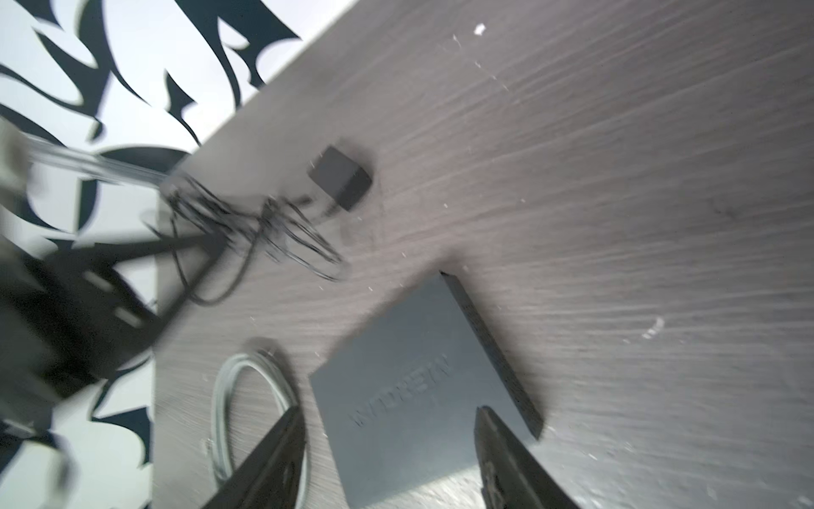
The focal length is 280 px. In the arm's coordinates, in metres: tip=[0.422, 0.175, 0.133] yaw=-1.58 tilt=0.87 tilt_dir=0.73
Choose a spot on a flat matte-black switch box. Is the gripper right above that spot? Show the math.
Flat matte-black switch box: pixel (419, 383)
Going straight down, the gripper lands at: (485, 364)
Gap right in the picture ≈ -0.046 m
Gap up in the picture ≈ -0.016 m
Picture right, in the arm's axes = (cos(yaw), sin(yaw)) = (cos(-1.58), sin(-1.58)) = (-0.009, -1.000)
Picture up, in the arm's axes = (-sin(yaw), cos(yaw)) = (1.000, -0.009)
Move = gap right · picture right + gap up · picture up = -0.046 · (-0.009, -1.000) + (-0.016) · (1.000, -0.009) = (-0.016, 0.046) m
Goal = tip + move = (0.422, 0.175) + (-0.016, 0.046) = (0.406, 0.221) m
Length of the move = √((-0.016)² + 0.046²) = 0.049 m
Lined up (within 0.02 m)? 0.049 ≥ 0.02, so no
